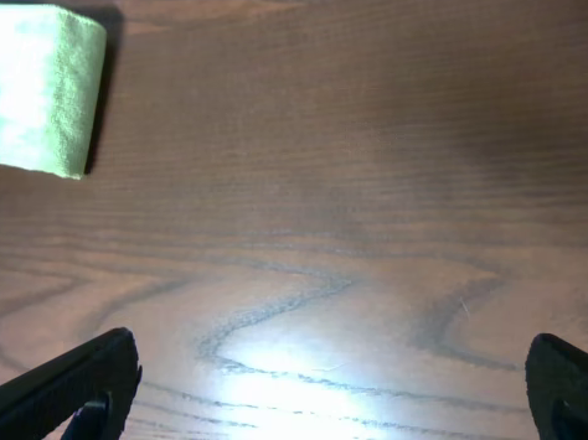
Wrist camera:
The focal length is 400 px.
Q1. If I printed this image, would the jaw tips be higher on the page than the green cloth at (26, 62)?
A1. No.

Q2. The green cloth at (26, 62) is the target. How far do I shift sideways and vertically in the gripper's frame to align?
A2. It's 20.6 cm left and 5.3 cm up in the gripper's frame.

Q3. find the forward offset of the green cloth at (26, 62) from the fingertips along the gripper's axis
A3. Roughly 21.6 cm ahead of the tips.

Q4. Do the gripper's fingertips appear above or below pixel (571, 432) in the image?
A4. The gripper's fingertips appear above pixel (571, 432) in the image.

